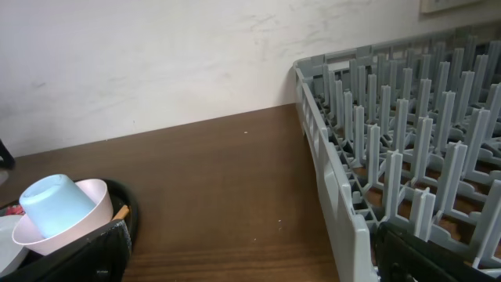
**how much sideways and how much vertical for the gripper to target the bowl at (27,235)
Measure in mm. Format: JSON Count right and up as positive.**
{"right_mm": -290, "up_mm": -178}

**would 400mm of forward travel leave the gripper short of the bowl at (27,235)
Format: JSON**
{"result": false}

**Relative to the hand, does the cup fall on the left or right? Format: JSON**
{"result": "left"}

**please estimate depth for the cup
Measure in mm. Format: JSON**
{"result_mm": 324}

